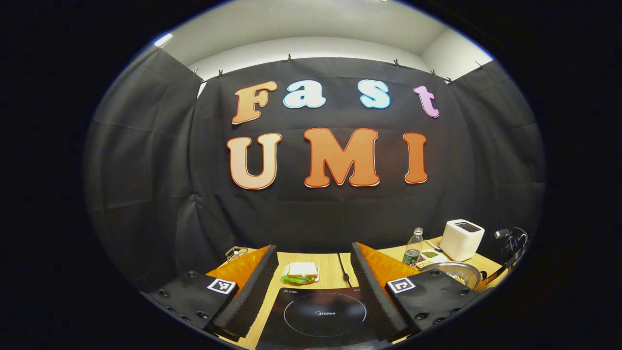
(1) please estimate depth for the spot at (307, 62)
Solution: 706 mm
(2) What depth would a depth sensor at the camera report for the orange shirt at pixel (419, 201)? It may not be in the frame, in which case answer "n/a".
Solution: n/a
